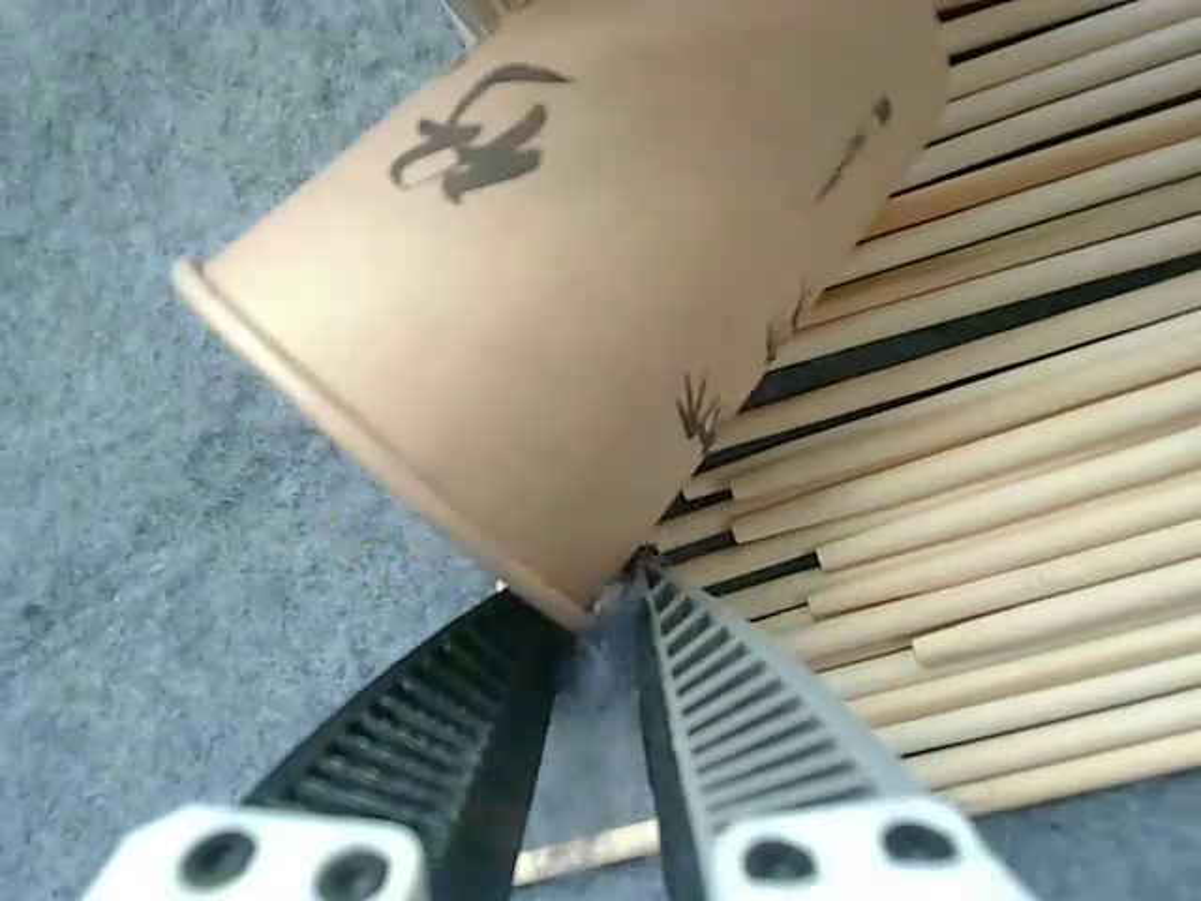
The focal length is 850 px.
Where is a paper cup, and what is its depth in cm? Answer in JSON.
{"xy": [565, 282], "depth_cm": 9.5}
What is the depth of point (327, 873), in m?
0.072
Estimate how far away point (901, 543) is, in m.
0.151
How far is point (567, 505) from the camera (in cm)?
10.0
